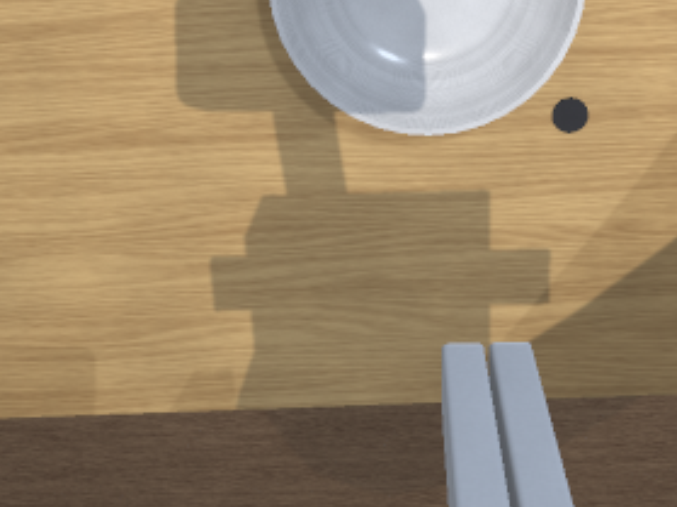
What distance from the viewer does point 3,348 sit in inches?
20.80

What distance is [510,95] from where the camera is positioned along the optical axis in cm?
40.5

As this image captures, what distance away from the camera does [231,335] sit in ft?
1.67

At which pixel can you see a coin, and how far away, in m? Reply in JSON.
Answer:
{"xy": [569, 115], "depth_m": 0.431}

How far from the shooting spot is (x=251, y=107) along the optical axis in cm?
44.9

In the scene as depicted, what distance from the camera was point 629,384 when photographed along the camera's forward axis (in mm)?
499

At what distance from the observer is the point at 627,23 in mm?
409
